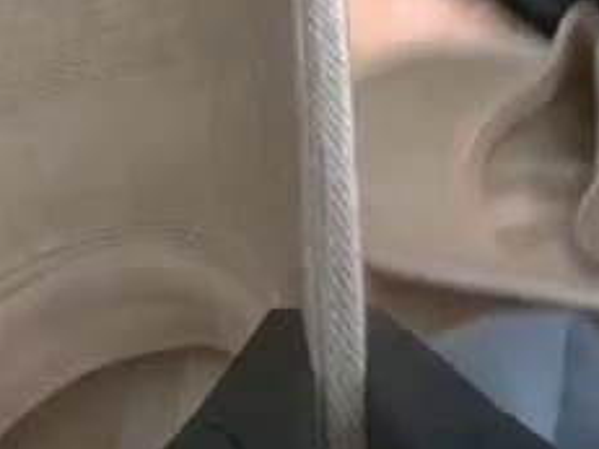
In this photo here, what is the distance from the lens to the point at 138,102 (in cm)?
15.8

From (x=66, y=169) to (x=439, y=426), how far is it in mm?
112

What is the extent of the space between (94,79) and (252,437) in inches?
4.25

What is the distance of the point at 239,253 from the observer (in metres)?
0.146

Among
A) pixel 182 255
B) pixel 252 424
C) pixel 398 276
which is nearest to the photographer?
pixel 252 424

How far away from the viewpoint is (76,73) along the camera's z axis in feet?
0.530

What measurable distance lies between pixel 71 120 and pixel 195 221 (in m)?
0.034

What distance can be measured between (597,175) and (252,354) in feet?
1.282

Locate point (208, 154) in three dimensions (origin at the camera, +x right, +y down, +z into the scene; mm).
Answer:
(-17, -13, 150)

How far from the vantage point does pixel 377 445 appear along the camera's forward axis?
7.8 cm

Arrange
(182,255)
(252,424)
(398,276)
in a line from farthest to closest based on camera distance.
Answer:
(398,276)
(182,255)
(252,424)

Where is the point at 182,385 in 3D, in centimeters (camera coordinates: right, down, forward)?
(-2.3, 3.2, 16.5)

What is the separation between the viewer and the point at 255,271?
0.468 feet

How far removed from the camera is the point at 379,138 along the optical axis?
16.24 inches

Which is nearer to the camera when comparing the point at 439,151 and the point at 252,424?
the point at 252,424

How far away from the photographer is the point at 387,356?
9.0 cm

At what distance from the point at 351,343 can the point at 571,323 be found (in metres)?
0.258

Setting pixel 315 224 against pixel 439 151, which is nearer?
pixel 315 224

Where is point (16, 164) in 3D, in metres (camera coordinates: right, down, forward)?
(-0.058, -0.012, 0.167)

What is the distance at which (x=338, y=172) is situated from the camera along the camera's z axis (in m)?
0.095

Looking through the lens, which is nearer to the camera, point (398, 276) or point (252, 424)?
point (252, 424)

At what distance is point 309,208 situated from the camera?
0.311ft

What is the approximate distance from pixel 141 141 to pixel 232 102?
0.024m
